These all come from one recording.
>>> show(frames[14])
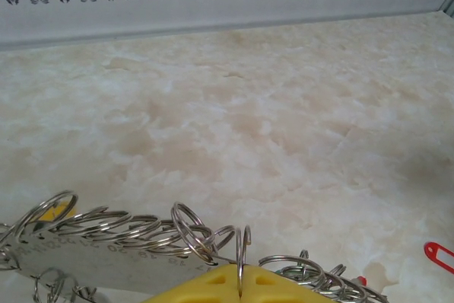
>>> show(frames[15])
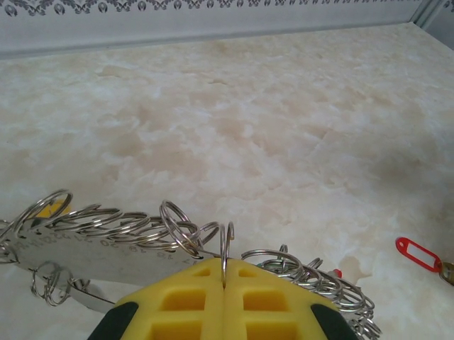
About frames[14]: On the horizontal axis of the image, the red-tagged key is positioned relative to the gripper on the right.
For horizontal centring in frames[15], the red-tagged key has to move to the left.
